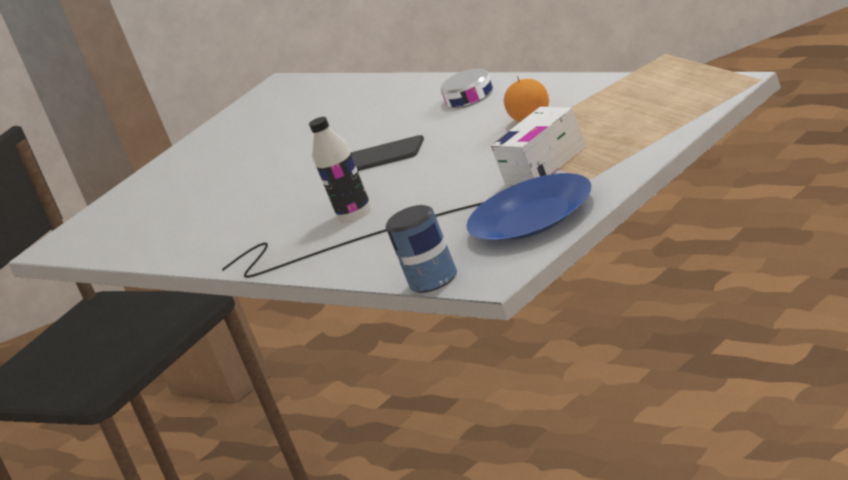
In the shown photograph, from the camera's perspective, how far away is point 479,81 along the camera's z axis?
461.1 cm

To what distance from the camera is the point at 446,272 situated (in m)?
3.997

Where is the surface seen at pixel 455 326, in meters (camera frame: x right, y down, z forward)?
(0.068, 0.188, 5.985)

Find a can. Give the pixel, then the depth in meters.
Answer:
(421, 248), 3.971 meters

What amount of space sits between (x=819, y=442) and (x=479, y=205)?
44.40 inches

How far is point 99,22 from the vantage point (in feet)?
18.774

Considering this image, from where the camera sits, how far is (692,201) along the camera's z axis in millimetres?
6130

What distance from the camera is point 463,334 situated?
233.67 inches

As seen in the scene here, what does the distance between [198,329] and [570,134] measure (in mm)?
1264

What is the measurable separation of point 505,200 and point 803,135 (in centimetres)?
220.1

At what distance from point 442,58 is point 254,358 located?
1539 millimetres

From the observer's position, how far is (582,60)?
267.33 inches

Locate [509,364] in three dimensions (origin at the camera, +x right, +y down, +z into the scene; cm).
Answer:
(17.7, 25.8, 572.7)

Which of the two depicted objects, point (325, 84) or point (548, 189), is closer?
point (548, 189)

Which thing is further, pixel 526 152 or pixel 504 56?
pixel 504 56

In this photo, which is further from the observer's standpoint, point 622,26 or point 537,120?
point 622,26

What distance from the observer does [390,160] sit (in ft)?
14.797

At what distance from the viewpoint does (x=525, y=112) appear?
4.421 metres

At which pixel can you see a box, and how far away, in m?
(538, 145), 4.208 m
